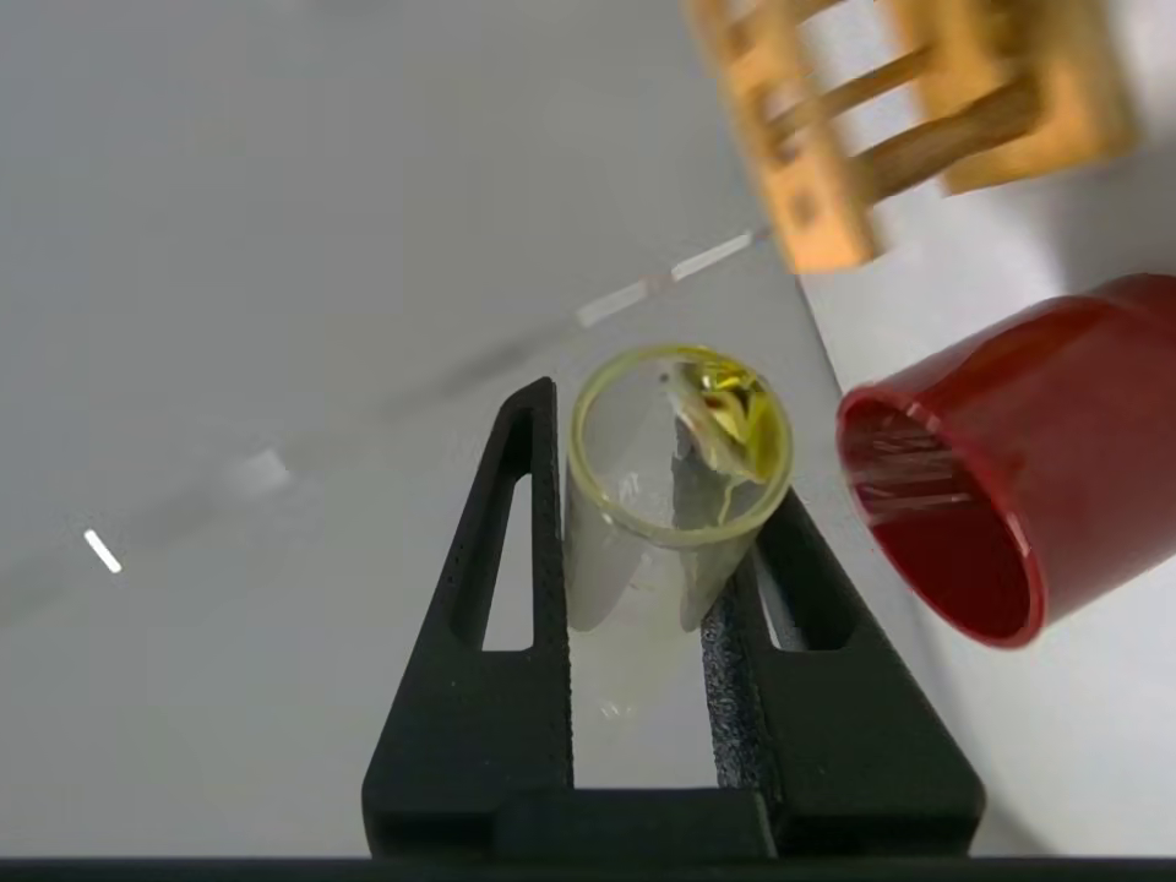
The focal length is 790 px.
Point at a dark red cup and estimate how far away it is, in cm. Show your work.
Location: (1068, 445)
Endpoints: (1007, 321), (1153, 565)
Apparent size = sqrt((1153 - 1007)**2 + (565 - 321)**2) = 284 px
Real size ~ 7.4 cm
Depth = focal length * real size / apparent size = 790 * 7.4 / 284 = 20.6 cm
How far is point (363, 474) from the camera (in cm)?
40.7
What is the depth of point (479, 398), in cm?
41.3
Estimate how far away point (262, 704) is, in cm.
41.6
